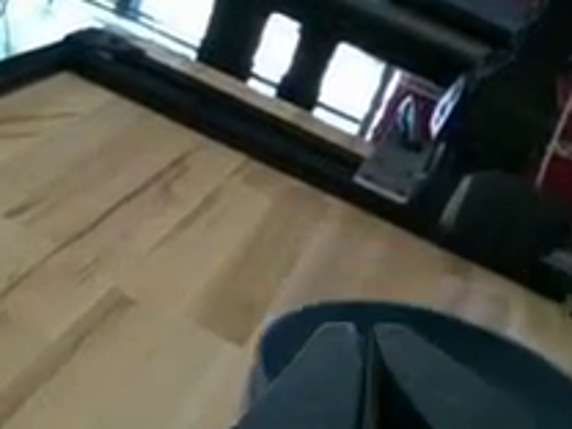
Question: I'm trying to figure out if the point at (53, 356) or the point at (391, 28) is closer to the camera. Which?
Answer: The point at (53, 356)

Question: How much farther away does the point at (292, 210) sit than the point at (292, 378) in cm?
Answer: 63.5 cm

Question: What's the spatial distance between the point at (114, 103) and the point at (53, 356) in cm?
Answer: 36.5 cm

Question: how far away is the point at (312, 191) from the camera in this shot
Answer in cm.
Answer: 77.1 cm

